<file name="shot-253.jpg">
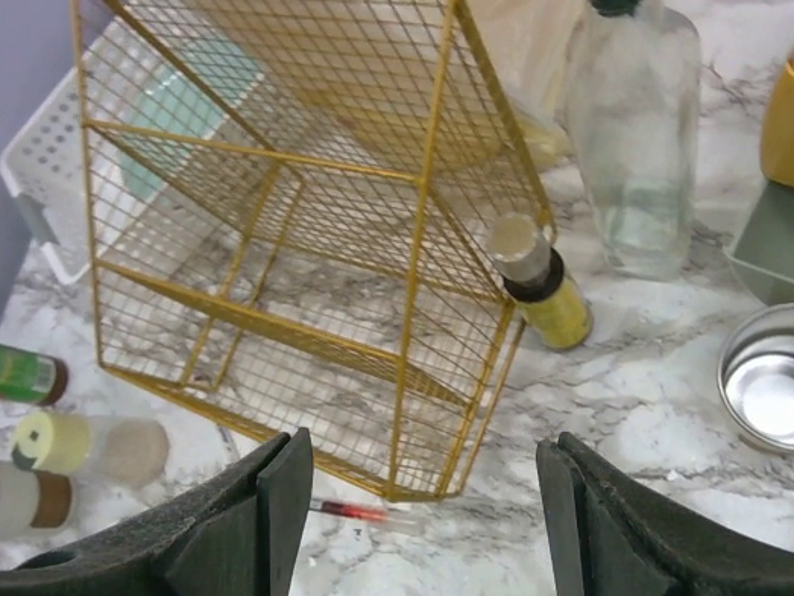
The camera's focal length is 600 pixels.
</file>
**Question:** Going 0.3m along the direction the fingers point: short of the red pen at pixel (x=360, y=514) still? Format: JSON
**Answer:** {"answer": false}

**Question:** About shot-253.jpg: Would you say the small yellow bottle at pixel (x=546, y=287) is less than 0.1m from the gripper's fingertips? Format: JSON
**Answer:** {"answer": false}

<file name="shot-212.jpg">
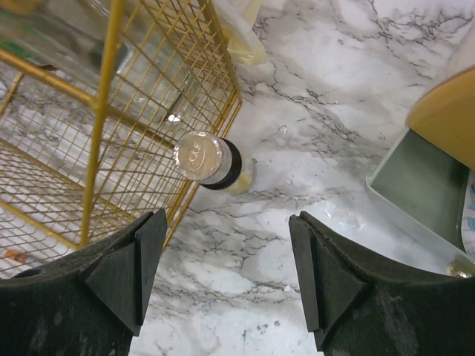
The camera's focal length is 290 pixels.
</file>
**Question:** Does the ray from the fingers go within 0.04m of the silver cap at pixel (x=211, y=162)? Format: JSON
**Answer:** {"answer": true}

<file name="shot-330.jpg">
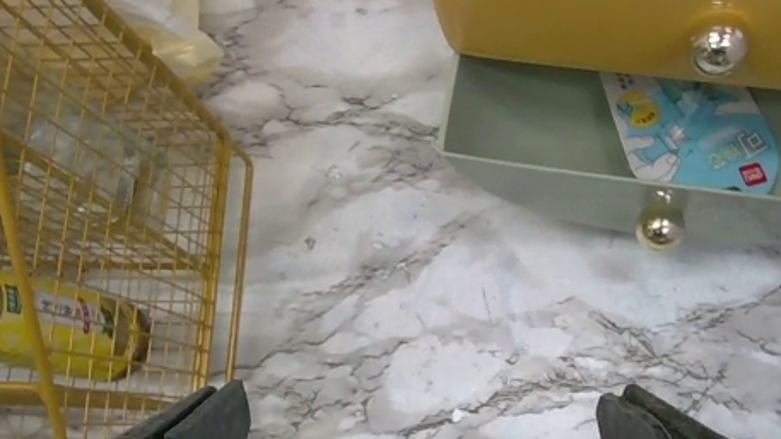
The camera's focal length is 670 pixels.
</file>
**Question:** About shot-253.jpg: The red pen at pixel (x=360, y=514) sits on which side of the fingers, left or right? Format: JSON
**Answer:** {"answer": "left"}

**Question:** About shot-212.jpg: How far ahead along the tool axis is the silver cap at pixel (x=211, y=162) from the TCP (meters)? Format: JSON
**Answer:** {"answer_m": 0.024}

